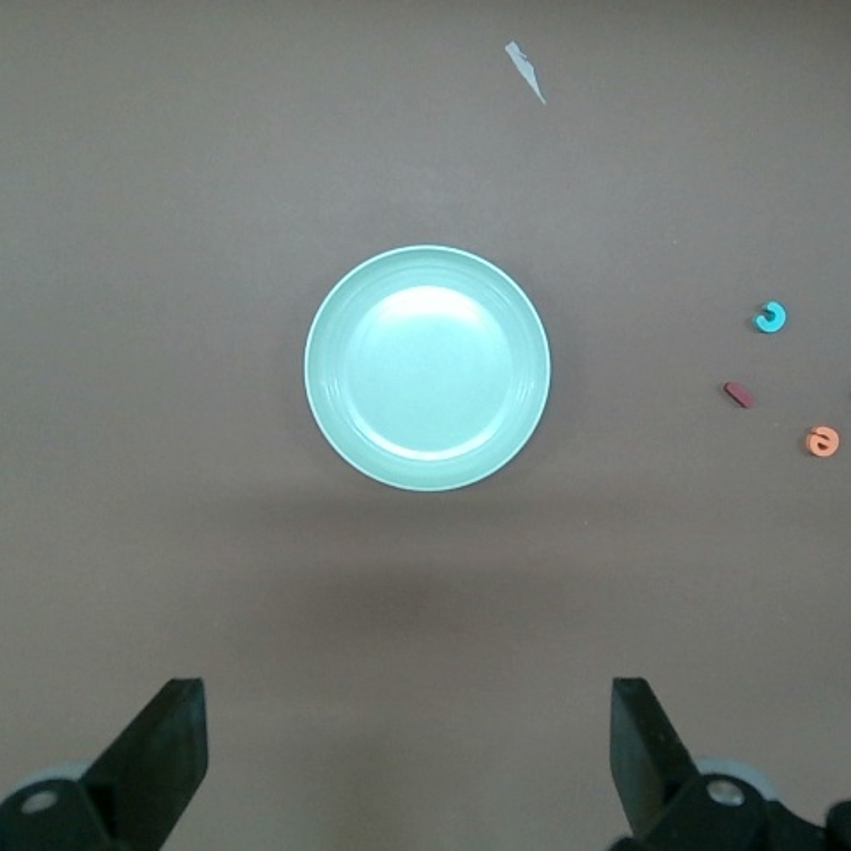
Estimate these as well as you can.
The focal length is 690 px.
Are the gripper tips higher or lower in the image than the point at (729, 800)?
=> higher
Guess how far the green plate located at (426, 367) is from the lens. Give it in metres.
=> 0.572
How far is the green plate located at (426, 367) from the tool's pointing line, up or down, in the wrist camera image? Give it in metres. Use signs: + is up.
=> +0.080
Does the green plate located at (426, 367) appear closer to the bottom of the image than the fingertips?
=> no
